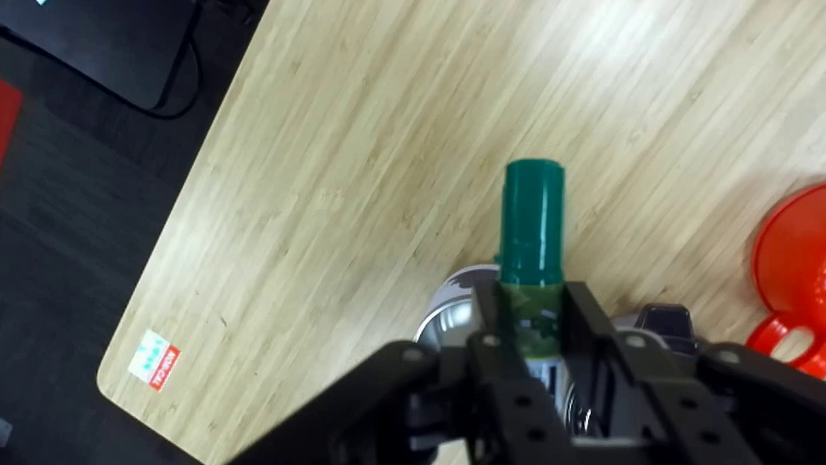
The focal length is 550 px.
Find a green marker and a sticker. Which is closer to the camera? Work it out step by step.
Green marker: pixel (531, 219), depth ≈ 15.7 cm
Sticker: pixel (155, 360), depth ≈ 50.3 cm
Comparison: 15.7 < 50.3
Closer: green marker
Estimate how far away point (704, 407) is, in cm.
9.6
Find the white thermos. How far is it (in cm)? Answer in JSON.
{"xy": [446, 293], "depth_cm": 35.7}
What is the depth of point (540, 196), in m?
0.158
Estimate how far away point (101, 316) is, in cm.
155.0
